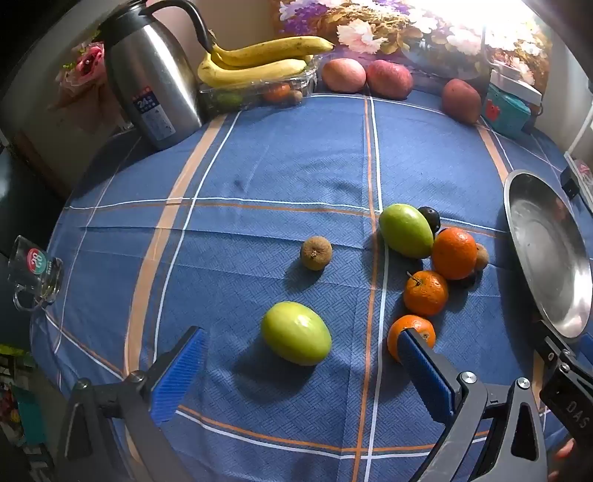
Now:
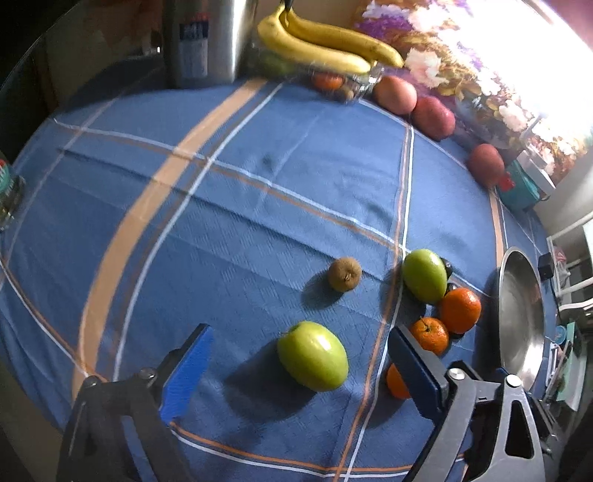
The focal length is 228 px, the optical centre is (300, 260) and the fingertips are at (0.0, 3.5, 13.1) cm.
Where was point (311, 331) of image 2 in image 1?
[282, 309]
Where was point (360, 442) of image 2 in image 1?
[375, 419]
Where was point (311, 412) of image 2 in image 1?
[313, 389]
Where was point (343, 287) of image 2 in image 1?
[315, 264]
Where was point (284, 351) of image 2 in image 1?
[263, 331]
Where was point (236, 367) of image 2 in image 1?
[238, 356]
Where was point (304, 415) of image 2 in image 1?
[306, 393]
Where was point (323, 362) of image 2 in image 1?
[296, 336]
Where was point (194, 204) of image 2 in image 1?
[188, 236]
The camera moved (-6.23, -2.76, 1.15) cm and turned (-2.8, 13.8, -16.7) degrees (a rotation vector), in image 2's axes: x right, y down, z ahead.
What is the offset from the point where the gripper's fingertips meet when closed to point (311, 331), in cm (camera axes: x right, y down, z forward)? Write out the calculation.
In image 1: (282, 309)
Lens distortion: small
Corrected for the turn = (282, 309) rotated by (2.8, -13.8, 16.7) degrees = (213, 284)
Disparity in x = 213 - 311 = -98 px
Pixels from centre = 213 - 300 = -87 px
Depth = (focal length × move right - pixels from centre × move ahead) / disparity = (228 × (-6.23) - (-87) × 1.15) / (-98) = (-1420.44 - (-100.05)) / (-98) = -1320.39 / (-98) = 13.5 cm
Right of the camera = (x - centre x) × depth / focal length = (311 - 300) × 13.5 / 228 = 0.7 cm
Down from the camera = (y - centre y) × depth / focal length = (331 - 260) × 13.5 / 228 = 4.2 cm
Offset = (right, down, depth) - fingertips = (0.7, 4.2, 13.5) - (0.0, 3.5, 13.1) = (0.7, 0.7, 0.4) cm
Between the fingers? yes
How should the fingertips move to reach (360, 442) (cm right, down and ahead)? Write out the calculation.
In image 1: (375, 419)
Lens distortion: too large to triangulate
Estimated depth ≈ 13.9 cm
Right of the camera ≈ 5.0 cm
Down from the camera ≈ 15.1 cm
Offset = (right, down, depth) - fingertips = (5.0, 15.1, 13.9) - (0.0, 3.5, 13.1) = (5.0, 11.6, 0.8) cm
Between the fingers? no
